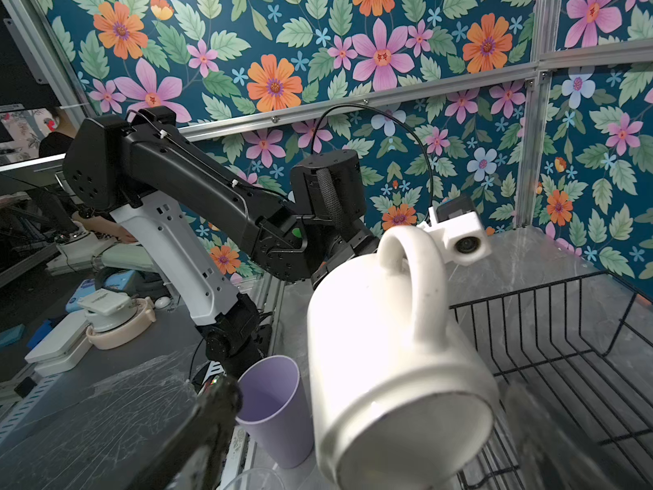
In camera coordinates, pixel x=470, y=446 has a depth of 11.6 cm.
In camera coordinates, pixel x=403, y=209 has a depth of 77.3 cm.
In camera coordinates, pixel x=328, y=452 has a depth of 10.6 cm.
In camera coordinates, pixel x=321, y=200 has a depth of 27.8 cm.
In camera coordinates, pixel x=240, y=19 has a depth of 58.8 cm.
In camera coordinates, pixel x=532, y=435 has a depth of 7.0 cm.
